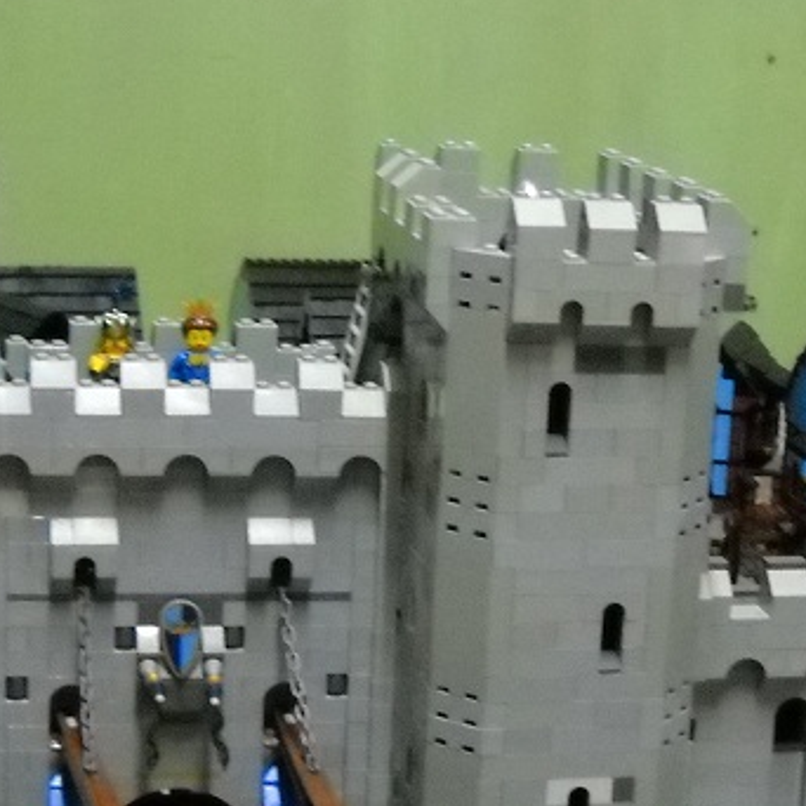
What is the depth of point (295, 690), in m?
0.823
